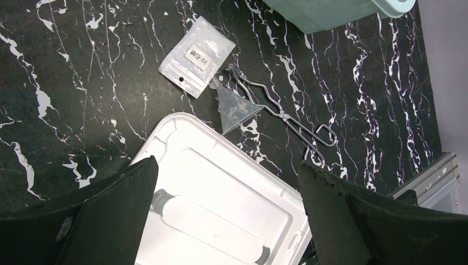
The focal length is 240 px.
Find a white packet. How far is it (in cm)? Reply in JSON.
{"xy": [192, 63], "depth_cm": 29.6}
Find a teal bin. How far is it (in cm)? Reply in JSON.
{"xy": [315, 16], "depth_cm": 32.3}
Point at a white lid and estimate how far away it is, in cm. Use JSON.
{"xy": [226, 219], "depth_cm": 32.9}
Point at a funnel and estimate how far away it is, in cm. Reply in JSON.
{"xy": [238, 110], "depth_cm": 33.3}
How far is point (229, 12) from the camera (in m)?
0.328
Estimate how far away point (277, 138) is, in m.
0.367
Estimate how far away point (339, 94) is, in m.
0.422
